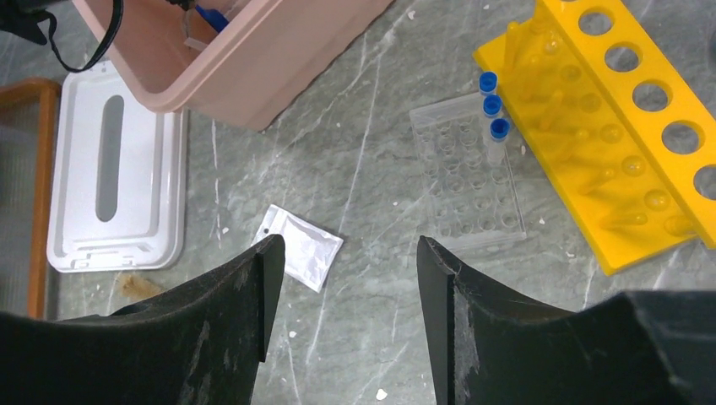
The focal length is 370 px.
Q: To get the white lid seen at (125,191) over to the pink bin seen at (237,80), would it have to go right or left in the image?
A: Right
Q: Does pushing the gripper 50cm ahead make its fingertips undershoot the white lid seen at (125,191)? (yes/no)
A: No
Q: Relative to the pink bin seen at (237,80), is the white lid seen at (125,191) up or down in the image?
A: Down
